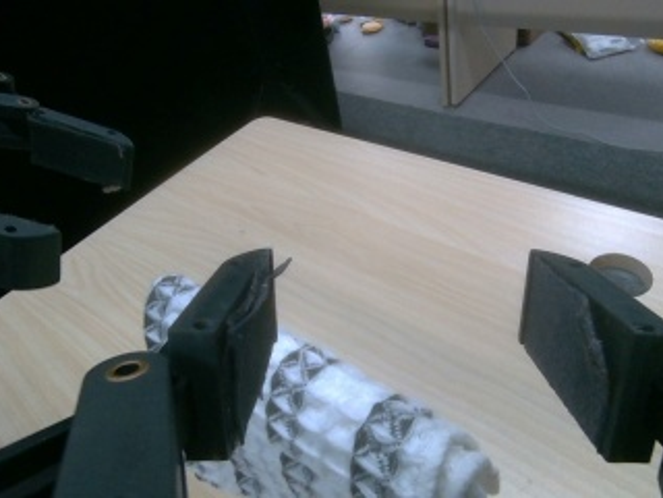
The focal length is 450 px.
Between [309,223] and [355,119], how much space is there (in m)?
1.519

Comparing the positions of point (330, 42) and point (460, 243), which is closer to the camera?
point (460, 243)

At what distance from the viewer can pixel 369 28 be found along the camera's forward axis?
8.077 ft

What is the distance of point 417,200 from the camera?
491 mm

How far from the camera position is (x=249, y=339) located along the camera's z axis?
0.080 metres

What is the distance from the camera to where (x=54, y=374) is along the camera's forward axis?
43.3 centimetres

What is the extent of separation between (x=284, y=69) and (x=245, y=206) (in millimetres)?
1085

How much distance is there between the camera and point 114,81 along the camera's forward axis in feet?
3.846

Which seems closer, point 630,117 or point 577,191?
point 577,191

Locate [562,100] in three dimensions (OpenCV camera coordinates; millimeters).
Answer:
(869, -558, 1637)

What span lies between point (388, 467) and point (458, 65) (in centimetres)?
178.7

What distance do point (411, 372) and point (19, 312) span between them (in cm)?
43.1

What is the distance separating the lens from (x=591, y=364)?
0.246 ft

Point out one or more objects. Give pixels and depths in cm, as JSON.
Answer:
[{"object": "cloth", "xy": [334, 422], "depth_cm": 13.3}]

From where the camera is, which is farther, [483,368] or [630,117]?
[630,117]

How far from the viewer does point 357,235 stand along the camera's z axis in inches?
18.62

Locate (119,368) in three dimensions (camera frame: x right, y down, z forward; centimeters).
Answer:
(-3.1, 1.7, 6.7)

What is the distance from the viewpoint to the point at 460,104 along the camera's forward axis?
1.756m
